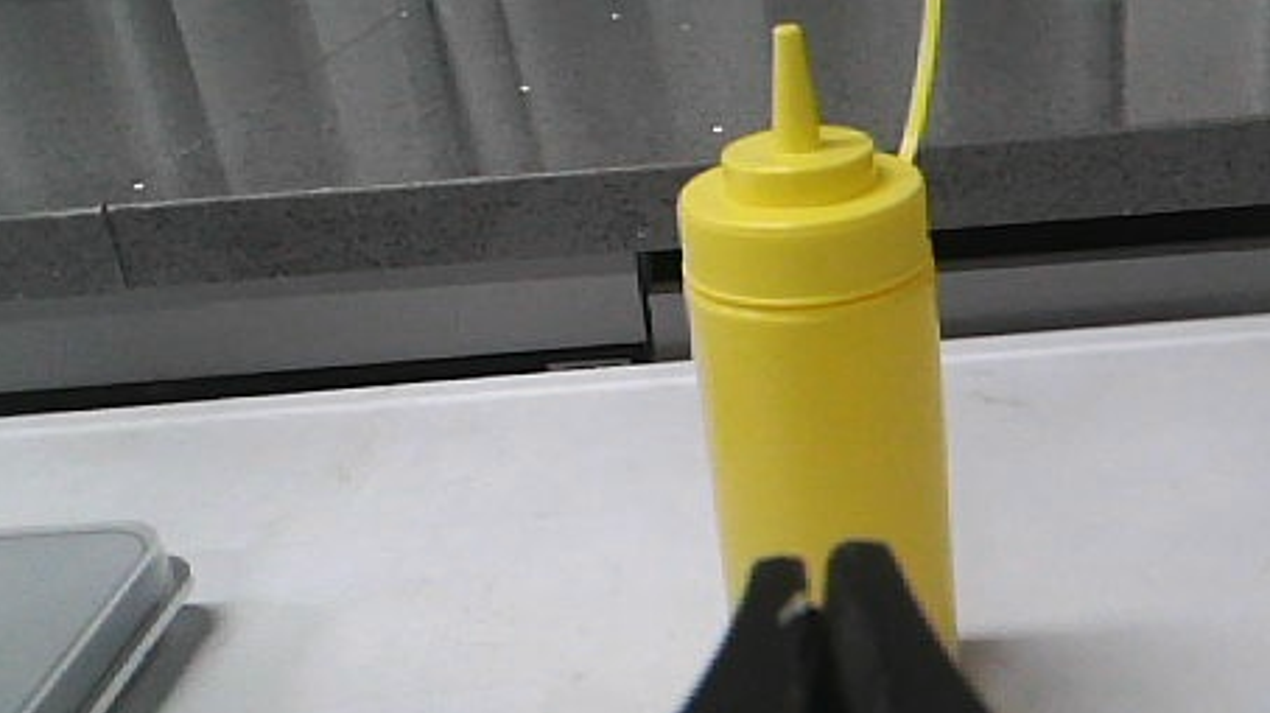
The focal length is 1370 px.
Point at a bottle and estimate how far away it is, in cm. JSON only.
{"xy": [807, 227], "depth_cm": 31.0}
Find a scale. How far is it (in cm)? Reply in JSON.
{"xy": [48, 616], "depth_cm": 42.5}
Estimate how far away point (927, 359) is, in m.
0.33
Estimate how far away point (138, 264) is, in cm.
60.9
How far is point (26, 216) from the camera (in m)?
0.60
